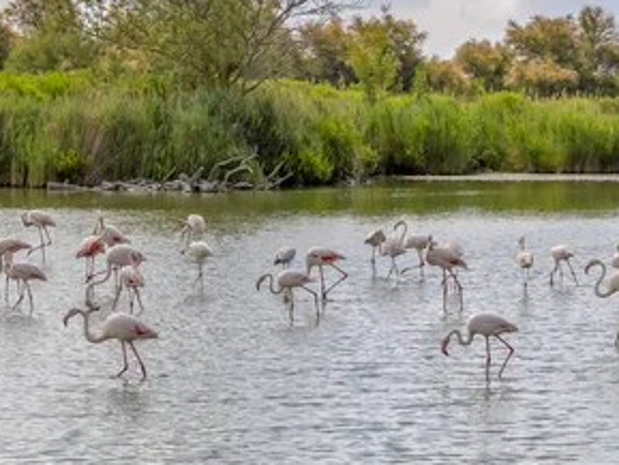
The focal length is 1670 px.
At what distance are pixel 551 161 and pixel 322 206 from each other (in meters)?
13.7

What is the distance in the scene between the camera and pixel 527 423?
9810mm

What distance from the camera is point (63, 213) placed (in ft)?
87.1

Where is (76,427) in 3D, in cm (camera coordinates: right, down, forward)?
(-137, 114, 978)

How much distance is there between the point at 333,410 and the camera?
1021 centimetres

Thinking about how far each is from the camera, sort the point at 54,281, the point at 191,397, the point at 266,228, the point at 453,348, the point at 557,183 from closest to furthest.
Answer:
the point at 191,397 → the point at 453,348 → the point at 54,281 → the point at 266,228 → the point at 557,183

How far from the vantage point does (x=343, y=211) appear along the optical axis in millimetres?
27666

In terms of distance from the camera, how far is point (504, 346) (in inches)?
500

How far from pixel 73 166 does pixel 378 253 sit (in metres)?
14.9

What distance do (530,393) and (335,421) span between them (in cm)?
161

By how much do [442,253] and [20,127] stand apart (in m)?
20.0

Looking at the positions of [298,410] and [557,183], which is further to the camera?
[557,183]

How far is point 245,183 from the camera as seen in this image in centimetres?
3432

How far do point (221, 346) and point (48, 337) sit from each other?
1518 millimetres

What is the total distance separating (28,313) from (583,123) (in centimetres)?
2826

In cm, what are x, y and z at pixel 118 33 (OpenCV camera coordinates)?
(-466, -487, 4113)

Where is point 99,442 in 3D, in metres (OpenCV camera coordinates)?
(-1.18, 1.18, 9.37)

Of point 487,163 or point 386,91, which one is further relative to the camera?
point 386,91

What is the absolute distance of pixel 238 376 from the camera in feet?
38.1

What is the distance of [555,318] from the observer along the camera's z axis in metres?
14.6

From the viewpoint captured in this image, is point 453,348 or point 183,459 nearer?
point 183,459

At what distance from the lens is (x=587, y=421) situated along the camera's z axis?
987 cm

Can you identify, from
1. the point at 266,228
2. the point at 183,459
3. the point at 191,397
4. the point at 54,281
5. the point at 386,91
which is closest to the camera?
the point at 183,459
